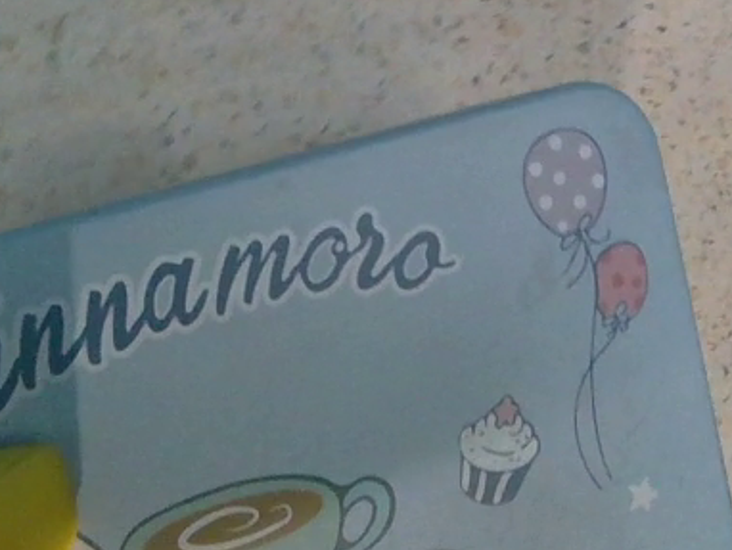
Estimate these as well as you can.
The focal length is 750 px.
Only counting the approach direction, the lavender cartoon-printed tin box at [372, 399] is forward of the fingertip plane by 0.018 m.
